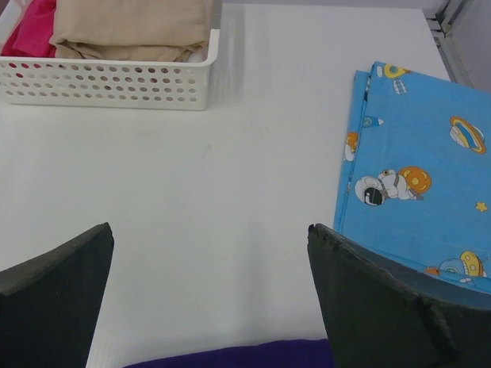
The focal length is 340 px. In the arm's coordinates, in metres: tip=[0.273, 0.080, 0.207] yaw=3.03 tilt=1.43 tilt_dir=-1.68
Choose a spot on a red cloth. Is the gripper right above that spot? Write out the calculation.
Red cloth: at (25, 44)
Going straight down, the gripper lands at: (214, 318)
Offset right in the picture ~ -0.236 m
Offset up in the picture ~ 0.313 m
Picture right, in the arm's axes = (cos(yaw), sin(yaw)) = (cos(3.03), sin(3.03)) = (-0.994, 0.111)
Picture up, in the arm's axes = (-sin(yaw), cos(yaw)) = (-0.111, -0.994)
Move = offset right * picture right + offset up * picture up = -0.236 * (-0.994, 0.111) + 0.313 * (-0.111, -0.994) = (0.200, -0.337) m
Target = tip + move = (0.273, 0.080) + (0.200, -0.337) = (0.473, -0.257) m
Length of the move = sqrt(0.200**2 + (-0.337)**2) = 0.392 m
Lined up (within 0.02 m)? 0.392 >= 0.02, so no
